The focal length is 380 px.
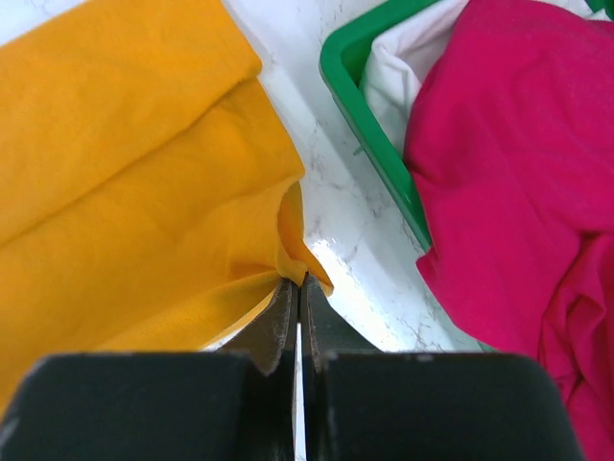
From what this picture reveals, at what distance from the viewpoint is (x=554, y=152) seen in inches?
8.78

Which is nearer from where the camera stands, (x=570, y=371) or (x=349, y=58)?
(x=349, y=58)

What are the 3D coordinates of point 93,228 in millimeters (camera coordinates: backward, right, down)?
(-256, -145, -2)

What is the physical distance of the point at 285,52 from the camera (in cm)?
27.0

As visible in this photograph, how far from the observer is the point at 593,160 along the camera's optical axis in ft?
0.76

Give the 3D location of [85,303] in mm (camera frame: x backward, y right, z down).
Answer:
(-256, -151, 50)

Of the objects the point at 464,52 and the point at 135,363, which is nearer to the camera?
the point at 135,363

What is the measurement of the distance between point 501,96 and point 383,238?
11.8 cm

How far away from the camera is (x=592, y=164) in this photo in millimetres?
231

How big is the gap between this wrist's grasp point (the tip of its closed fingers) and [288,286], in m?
0.02

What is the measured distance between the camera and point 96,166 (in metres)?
0.26

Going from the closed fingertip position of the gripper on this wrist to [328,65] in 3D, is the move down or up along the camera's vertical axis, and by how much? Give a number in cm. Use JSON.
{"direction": "up", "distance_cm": 11.4}

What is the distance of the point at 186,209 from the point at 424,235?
16.0 centimetres

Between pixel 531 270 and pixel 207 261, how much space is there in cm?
20.8

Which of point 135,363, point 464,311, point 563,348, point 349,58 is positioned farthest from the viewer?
point 563,348

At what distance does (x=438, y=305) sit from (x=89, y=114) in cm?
28.5

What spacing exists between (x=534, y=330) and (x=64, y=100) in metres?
0.35

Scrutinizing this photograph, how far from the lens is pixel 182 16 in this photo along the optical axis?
26.5cm

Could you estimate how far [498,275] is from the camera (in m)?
0.21

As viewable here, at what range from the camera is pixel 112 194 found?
0.847 feet

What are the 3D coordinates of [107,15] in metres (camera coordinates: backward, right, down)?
(-0.259, -0.138, -0.150)

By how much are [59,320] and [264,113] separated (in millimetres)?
201

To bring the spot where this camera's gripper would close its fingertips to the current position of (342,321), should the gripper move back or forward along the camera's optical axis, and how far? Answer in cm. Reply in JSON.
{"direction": "back", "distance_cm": 5.2}

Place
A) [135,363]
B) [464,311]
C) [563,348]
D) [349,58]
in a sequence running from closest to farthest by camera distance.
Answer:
[135,363], [464,311], [349,58], [563,348]

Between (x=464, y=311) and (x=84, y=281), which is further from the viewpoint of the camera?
(x=84, y=281)

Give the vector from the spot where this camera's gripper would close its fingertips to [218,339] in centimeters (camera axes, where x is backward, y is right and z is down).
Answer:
(-9.4, -5.4, 4.9)

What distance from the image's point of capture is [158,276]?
26.1 cm
